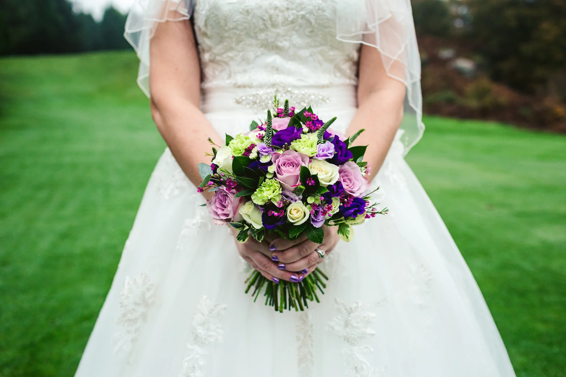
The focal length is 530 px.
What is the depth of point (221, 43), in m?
0.990
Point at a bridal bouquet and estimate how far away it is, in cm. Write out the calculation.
Position in the image: (288, 190)
Endpoints: (286, 100), (289, 309)
Span in pixels = sqrt((289 - 286)^2 + (309 - 100)^2) = 209 px
Real span ≈ 30.4 cm
Distance from the camera = focal length * real span / span in pixels = 530 * 30.4 / 209 = 77.1 cm
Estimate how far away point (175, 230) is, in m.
0.989
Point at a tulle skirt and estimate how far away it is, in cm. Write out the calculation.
Position in the image: (333, 336)
Endpoints: (112, 285), (482, 299)
Span in pixels = sqrt((482 - 112)^2 + (299 - 285)^2) = 370 px
Real span ≈ 65.5 cm
Distance from the camera = focal length * real span / span in pixels = 530 * 65.5 / 370 = 93.8 cm
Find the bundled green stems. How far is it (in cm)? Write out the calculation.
Position in the image: (287, 290)
Endpoints: (245, 291), (323, 291)
Span in pixels = 323 - 245 = 78 px
Real span ≈ 13.0 cm
Distance from the camera = focal length * real span / span in pixels = 530 * 13.0 / 78 = 88.3 cm
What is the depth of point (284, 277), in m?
0.838
